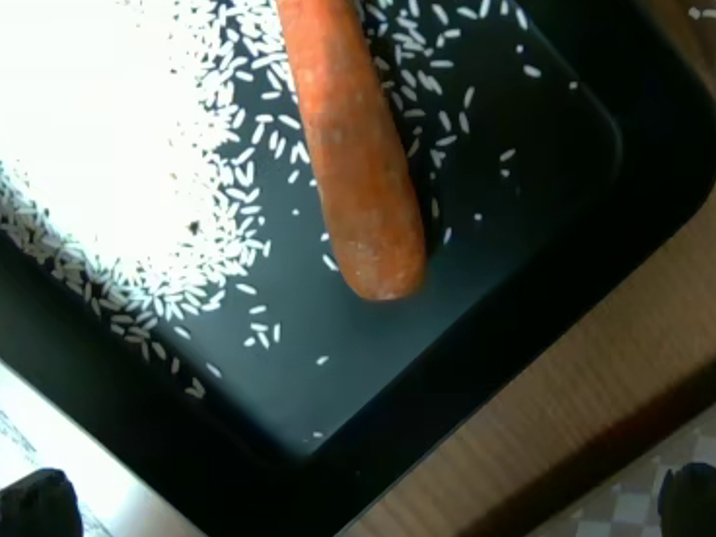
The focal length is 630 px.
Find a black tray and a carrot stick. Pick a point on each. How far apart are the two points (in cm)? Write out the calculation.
Black tray: at (230, 452), depth ≈ 21.6 cm
Carrot stick: at (372, 216), depth ≈ 18.2 cm
Offset in the image plane ≈ 9.1 cm
Depth offset = 21.6 - 18.2 = 3.4 cm
Total distance = √(offset in the image plane² + depth offset²) = √(9.1² + 3.4²) = 9.7 cm
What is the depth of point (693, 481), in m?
0.086
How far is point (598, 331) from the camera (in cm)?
22.1
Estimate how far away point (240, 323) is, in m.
0.211
